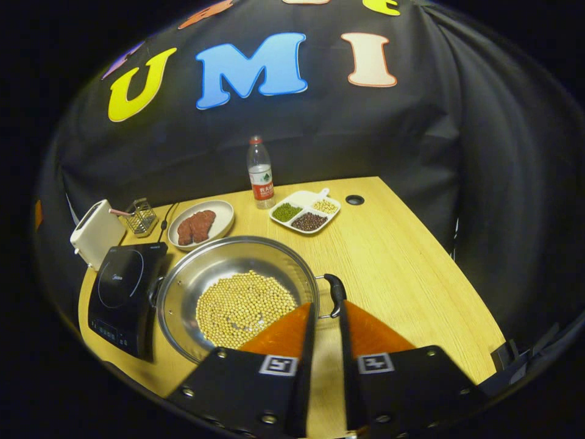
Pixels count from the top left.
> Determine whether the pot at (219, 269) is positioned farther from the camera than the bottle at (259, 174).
No.
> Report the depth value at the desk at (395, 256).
~0.348 meters.
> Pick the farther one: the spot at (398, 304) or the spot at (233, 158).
The spot at (233, 158).
